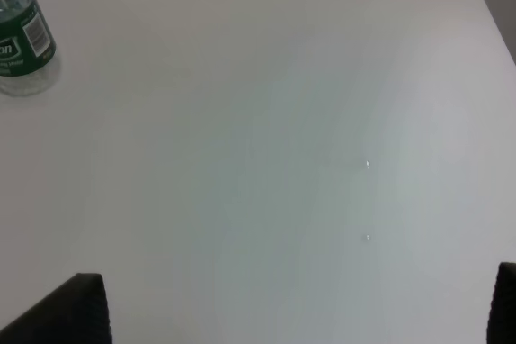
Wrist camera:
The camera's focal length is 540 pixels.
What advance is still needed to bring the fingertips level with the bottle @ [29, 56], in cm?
approx. 34.1 centimeters
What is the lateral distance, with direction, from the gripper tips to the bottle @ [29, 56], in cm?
20.6 centimeters left
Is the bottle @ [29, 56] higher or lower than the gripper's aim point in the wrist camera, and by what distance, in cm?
0.3 centimeters up
